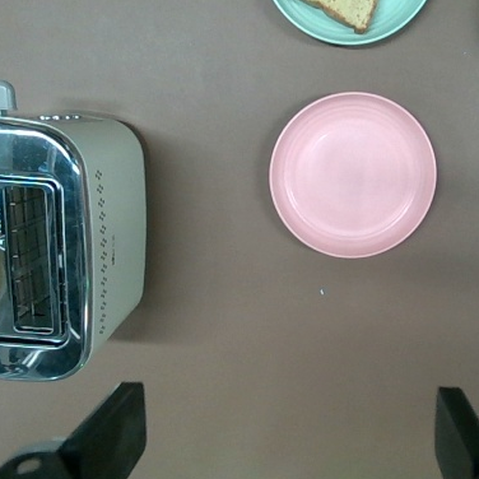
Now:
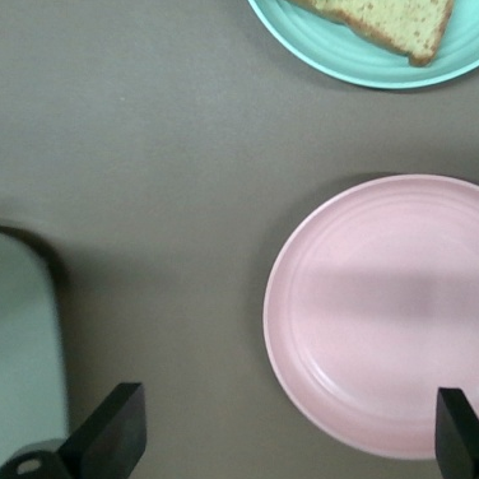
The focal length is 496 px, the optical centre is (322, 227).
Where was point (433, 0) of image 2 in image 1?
out of view
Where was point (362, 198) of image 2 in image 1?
[326, 106]
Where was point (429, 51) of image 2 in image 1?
[364, 25]
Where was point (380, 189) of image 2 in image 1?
[336, 101]
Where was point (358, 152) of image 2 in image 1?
[325, 81]
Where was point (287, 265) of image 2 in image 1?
[283, 144]
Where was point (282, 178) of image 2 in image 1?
[281, 95]
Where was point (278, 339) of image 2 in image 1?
[276, 188]
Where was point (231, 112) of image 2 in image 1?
[253, 55]
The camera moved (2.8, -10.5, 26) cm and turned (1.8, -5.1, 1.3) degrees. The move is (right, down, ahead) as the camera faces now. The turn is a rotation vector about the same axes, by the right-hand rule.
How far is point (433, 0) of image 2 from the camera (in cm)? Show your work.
Match in image 1: out of view, so can't triangulate
Depth by eye ≈ 28.4 cm
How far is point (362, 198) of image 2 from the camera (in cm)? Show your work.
Match in image 1: (326, 106)
Lens distortion: small
With the camera's turn undone = (326, 106) rotated by (-1.8, 5.1, -1.3) degrees = (368, 121)
Shift in y = 121 − 198 = -77 px
Pixels from centre = 121 − 227 = -106 px
Depth = (focal length × move down − pixels from centre × move ahead) ÷ shift = (496 × (-10.5) − (-106) × 26) ÷ (-77) = (-5208 − (-2756)) ÷ (-77) = -2452 ÷ (-77) = 31.8 cm
